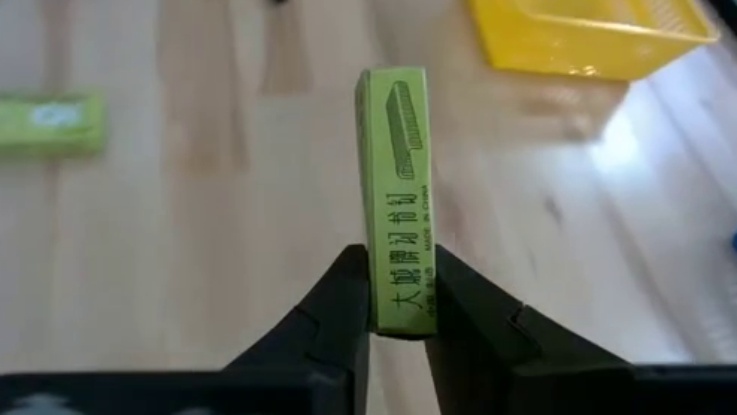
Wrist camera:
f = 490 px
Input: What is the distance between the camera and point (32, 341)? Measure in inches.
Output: 7.3
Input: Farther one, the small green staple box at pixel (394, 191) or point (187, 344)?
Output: point (187, 344)
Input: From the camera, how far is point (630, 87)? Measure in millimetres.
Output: 366
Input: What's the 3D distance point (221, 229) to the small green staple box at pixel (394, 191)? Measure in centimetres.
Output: 15.5
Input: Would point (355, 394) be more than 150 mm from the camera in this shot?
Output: no
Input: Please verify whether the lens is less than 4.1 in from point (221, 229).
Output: no
